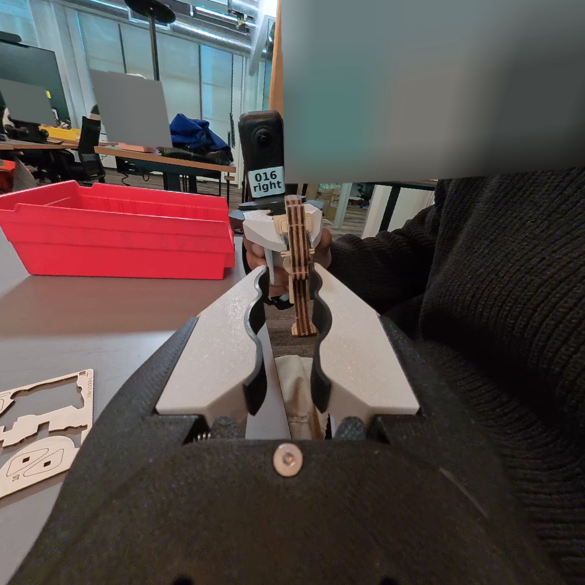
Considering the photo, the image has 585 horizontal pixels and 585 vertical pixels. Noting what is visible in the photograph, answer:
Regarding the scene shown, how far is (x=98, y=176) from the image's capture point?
327.3 centimetres

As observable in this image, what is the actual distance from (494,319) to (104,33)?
24.917ft

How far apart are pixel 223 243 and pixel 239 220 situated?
189mm

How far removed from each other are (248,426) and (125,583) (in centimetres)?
18.2

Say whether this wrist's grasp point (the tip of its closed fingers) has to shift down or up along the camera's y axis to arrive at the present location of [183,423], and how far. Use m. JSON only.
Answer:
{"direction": "down", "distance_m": 0.047}

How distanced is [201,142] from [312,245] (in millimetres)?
1604

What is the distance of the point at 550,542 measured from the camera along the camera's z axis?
0.127 m

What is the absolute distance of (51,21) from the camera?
4.300m

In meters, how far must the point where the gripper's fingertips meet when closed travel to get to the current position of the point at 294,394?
0.146

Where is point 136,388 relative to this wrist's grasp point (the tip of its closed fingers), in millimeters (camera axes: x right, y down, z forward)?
(-43, 41, -84)

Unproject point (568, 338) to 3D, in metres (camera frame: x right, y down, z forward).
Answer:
(0.124, 0.021, 0.110)

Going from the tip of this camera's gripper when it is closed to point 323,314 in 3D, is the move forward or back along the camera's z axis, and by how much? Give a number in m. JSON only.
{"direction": "back", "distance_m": 0.051}

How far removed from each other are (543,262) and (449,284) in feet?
0.203

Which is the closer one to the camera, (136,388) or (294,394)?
(136,388)

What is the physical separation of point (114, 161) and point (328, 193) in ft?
14.344

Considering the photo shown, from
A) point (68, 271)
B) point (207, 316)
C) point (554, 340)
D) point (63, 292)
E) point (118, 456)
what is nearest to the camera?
point (118, 456)

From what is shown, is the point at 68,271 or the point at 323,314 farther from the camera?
the point at 68,271

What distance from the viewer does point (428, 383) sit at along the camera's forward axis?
0.070 metres

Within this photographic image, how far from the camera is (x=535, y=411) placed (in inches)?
5.11

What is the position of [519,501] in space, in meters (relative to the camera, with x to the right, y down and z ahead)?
(0.124, 0.114, 0.134)

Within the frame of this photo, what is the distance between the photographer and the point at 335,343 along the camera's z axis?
0.083 meters

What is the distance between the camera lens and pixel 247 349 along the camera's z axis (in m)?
0.080

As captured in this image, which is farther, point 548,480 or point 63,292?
point 63,292

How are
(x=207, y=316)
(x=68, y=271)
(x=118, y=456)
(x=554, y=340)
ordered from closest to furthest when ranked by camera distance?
(x=118, y=456) → (x=207, y=316) → (x=554, y=340) → (x=68, y=271)

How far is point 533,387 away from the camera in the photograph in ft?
0.420

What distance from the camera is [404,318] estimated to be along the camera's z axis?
30.0cm

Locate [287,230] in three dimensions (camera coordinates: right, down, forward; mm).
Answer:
(-3, -38, 148)
